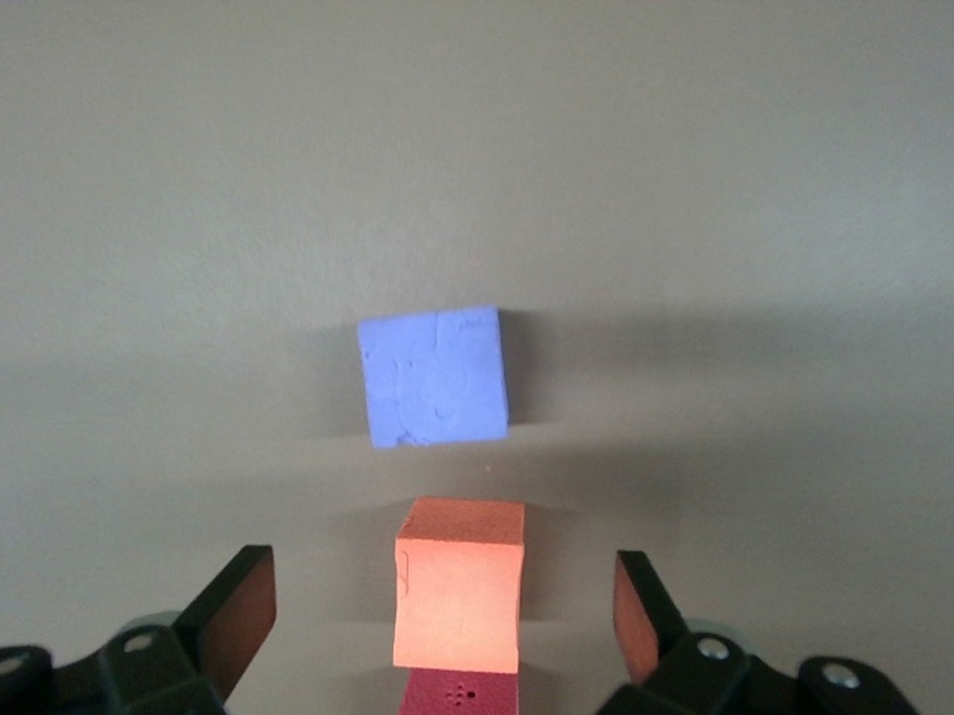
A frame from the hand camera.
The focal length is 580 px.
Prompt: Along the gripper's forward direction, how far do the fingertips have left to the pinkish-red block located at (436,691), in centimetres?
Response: 13.3 centimetres

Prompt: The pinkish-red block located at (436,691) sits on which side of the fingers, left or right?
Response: left

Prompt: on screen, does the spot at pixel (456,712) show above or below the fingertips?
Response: below

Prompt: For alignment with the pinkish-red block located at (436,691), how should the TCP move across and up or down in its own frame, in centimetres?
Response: left by 1.4 centimetres; down by 12.6 centimetres

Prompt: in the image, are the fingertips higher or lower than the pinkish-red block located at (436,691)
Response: higher

